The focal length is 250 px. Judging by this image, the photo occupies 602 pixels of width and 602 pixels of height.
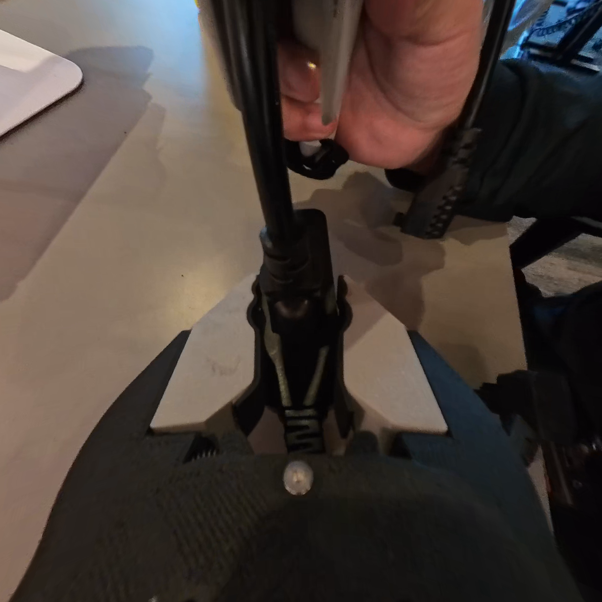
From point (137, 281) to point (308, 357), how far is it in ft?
0.433

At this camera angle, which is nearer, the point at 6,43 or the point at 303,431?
the point at 303,431

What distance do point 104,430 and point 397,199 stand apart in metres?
0.241

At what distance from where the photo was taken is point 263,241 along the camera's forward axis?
0.266ft

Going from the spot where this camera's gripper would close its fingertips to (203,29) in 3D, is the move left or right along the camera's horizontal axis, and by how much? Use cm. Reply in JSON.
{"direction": "left", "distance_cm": 11.0}

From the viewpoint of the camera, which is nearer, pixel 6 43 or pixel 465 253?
pixel 465 253

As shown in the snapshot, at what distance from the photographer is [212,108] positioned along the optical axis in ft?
0.781

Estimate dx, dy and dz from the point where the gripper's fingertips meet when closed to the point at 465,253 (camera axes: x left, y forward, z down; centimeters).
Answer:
(-13.5, 5.5, -2.5)

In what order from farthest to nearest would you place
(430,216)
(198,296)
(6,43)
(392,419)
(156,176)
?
(6,43) → (156,176) → (198,296) → (430,216) → (392,419)

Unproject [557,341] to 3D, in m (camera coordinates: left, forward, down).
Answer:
(-0.261, 0.257, 0.041)

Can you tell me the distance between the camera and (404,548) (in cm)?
4.1

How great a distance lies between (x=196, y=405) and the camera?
0.220 feet

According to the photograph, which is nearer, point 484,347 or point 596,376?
point 484,347

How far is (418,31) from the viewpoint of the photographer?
3.56 inches

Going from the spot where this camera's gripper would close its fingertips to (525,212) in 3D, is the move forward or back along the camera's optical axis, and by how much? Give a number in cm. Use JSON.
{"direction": "forward", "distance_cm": 7.6}

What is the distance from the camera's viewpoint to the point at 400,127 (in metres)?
0.131

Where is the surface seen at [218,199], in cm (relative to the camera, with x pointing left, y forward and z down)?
(6.5, 19.9, -8.0)

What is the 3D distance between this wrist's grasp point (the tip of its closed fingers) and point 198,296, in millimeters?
70

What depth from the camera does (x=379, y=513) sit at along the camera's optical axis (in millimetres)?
45

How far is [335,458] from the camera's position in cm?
5.3

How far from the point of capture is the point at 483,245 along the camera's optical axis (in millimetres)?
213

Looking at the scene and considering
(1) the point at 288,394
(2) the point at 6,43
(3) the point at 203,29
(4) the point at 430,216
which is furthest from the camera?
(3) the point at 203,29

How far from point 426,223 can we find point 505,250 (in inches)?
4.60

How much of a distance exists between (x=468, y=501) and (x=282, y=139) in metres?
0.086

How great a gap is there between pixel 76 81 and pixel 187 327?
10.17 inches

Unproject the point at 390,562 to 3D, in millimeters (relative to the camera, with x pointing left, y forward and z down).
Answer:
(-14, 40, 41)

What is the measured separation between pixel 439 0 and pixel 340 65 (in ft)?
0.185
